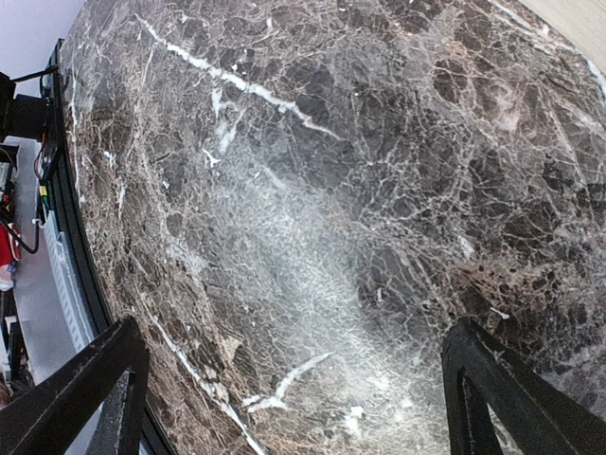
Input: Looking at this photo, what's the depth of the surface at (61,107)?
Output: Its depth is about 36.3 cm.
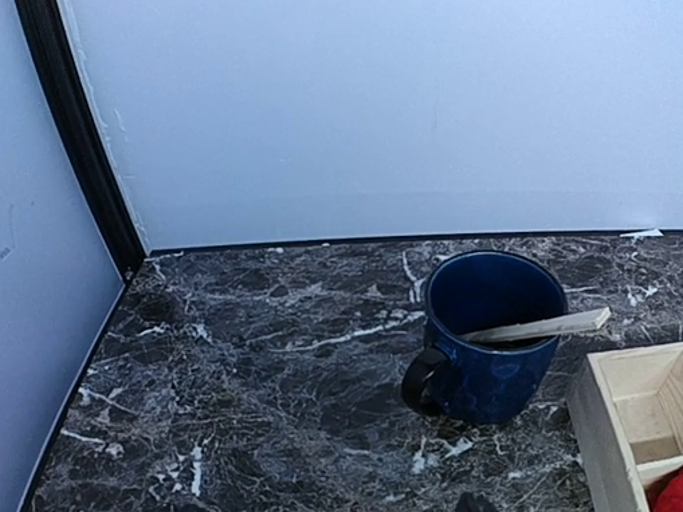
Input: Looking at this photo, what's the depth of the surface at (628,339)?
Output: Its depth is about 32.7 cm.
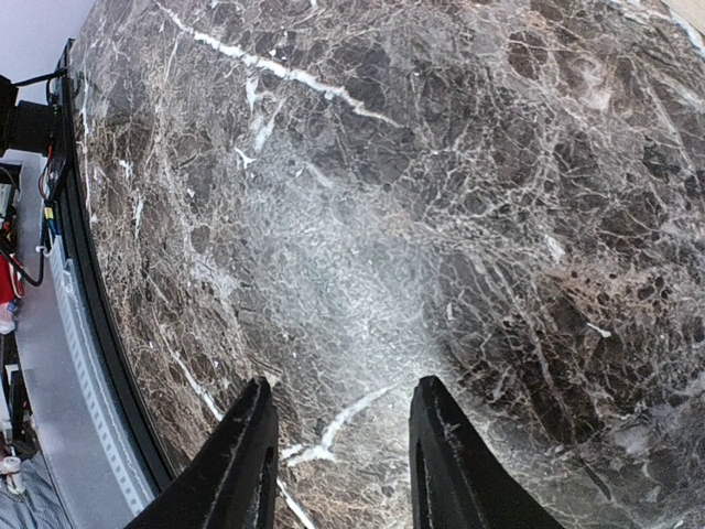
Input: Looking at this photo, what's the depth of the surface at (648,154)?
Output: Its depth is about 8.6 cm.
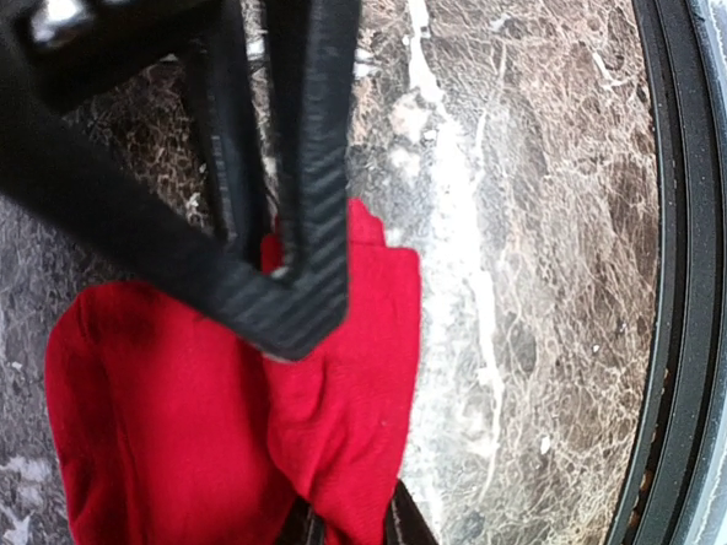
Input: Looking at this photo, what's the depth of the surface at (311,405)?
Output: Its depth is about 8.0 cm.
